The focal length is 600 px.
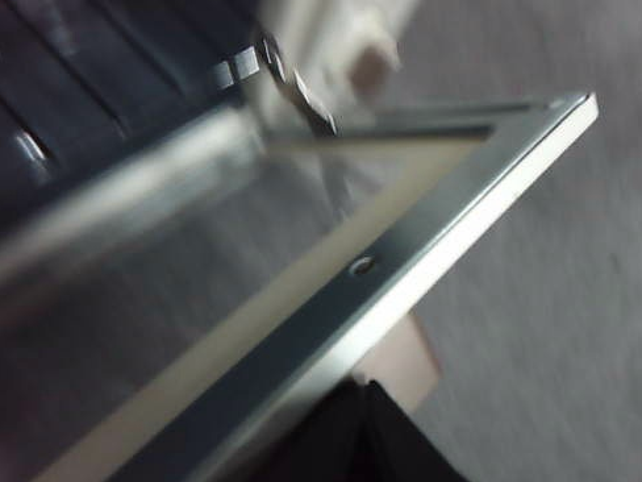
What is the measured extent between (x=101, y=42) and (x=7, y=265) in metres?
0.112

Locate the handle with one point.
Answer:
(407,358)

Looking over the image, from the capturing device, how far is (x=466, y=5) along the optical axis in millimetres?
414

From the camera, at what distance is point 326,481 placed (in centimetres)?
8.3

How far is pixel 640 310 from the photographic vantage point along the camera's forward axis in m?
0.347

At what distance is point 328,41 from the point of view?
24.5 centimetres

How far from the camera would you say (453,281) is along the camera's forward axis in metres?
0.322

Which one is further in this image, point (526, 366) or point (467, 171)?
point (526, 366)

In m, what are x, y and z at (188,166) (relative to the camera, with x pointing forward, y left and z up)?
(0.299, 0.064, 0.036)

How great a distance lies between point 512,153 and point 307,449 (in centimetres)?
8.0

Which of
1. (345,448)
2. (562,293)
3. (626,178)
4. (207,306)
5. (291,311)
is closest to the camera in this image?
(345,448)

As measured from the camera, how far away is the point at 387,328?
0.107 metres

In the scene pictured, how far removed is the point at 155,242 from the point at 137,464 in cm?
20.1

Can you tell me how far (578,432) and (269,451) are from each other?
10.36 inches

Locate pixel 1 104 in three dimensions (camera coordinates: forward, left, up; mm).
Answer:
(276, 139, 60)

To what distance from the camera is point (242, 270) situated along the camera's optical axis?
29.3 centimetres

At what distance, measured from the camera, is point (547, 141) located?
0.133m
